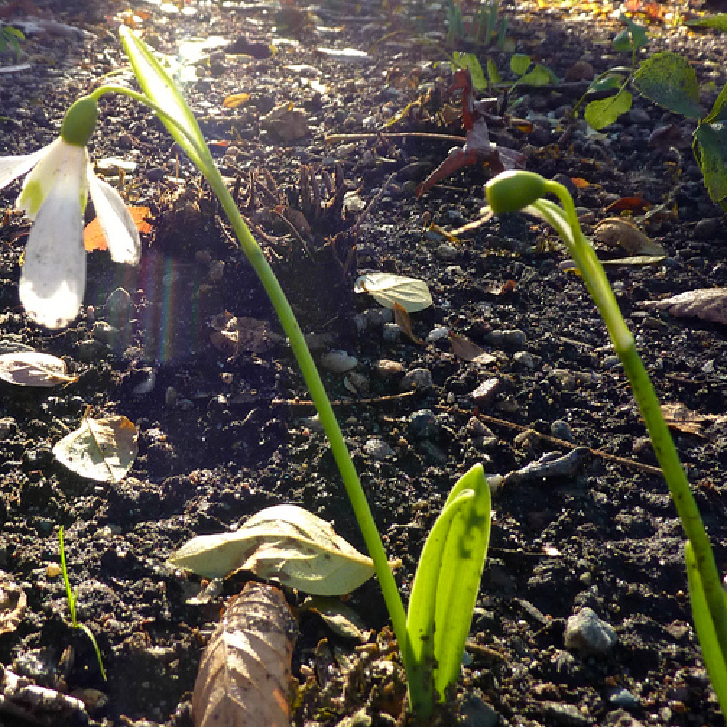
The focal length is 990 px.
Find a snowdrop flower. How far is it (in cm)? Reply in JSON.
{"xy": [51, 214], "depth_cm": 15.6}
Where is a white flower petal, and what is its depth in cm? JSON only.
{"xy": [57, 250], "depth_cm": 15.3}
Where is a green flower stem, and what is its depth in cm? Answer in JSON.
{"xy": [311, 386], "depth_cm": 15.2}
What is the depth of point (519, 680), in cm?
17.7
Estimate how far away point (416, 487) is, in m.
0.223
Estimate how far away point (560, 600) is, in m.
0.195
